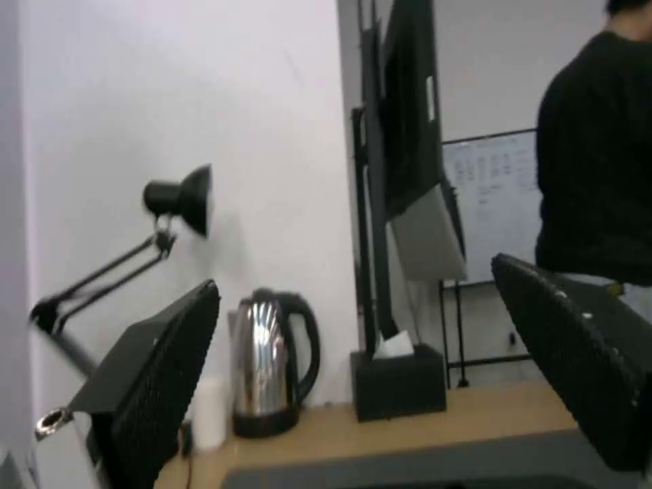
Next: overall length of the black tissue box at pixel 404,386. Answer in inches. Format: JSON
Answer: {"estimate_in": 8.2}
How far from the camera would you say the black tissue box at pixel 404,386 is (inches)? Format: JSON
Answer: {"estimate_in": 28.8}
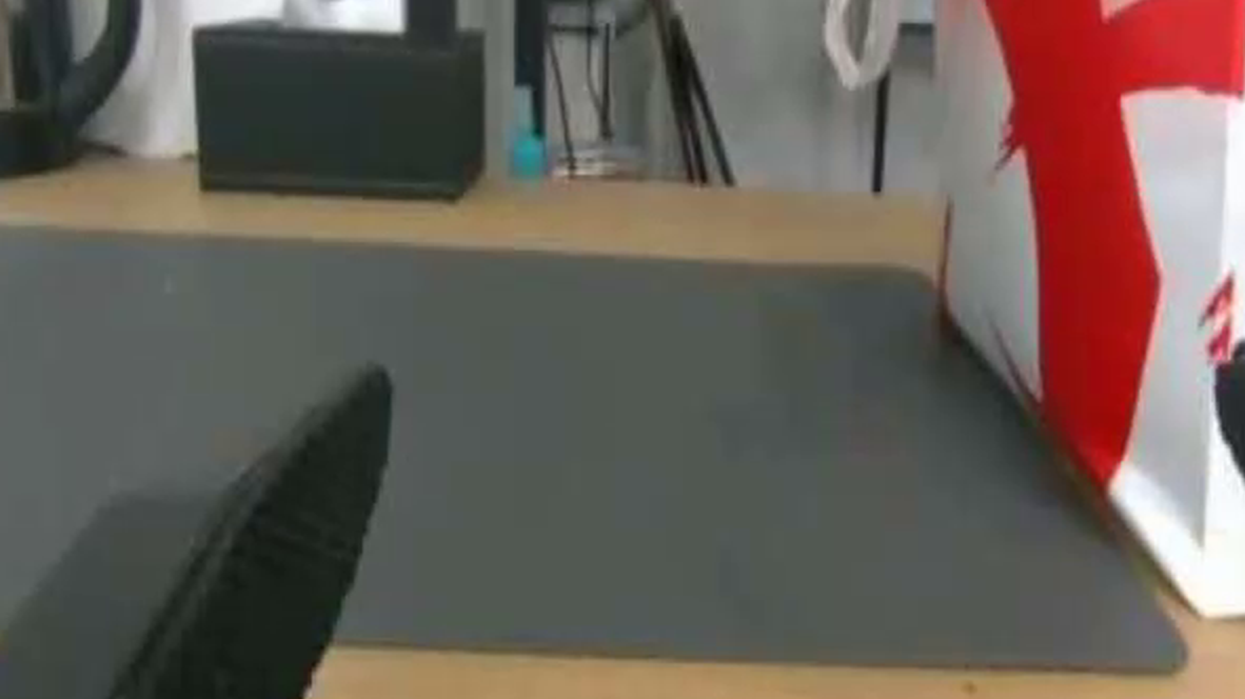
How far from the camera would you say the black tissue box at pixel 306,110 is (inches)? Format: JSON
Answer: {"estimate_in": 31.2}
